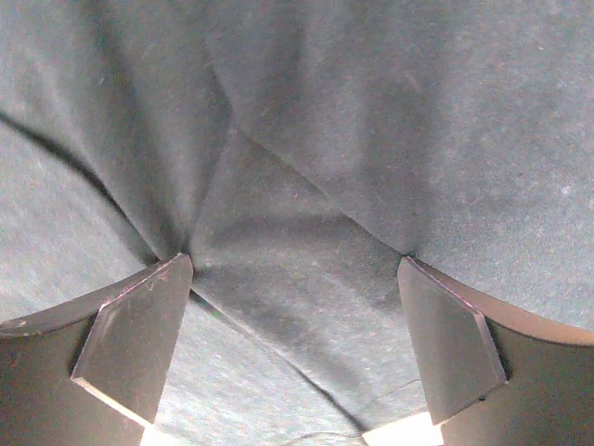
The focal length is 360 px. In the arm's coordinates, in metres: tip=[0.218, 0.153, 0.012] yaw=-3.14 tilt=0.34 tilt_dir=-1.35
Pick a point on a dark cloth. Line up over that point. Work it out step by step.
Dark cloth: pixel (298, 144)
Going straight down, the gripper lands at: (291, 266)
Gap right in the image ≈ 0.002 m
Gap up in the image ≈ 0.053 m
Image right, in the arm's axes = (cos(yaw), sin(yaw)) = (cos(-3.14), sin(-3.14)) = (-1.000, -0.002)
Image up, in the arm's axes = (-sin(yaw), cos(yaw)) = (0.002, -1.000)
Move = gap right × image right + gap up × image up = 0.002 × (-1.000, -0.002) + 0.053 × (0.002, -1.000) = (-0.002, -0.053) m
Target = tip + move = (0.218, 0.153) + (-0.002, -0.053) = (0.216, 0.100) m
Distance to move = √((-0.002)² + (-0.053)²) = 0.053 m
Lined up before moving (within 0.02 m)? 0.053 ≥ 0.02, so no
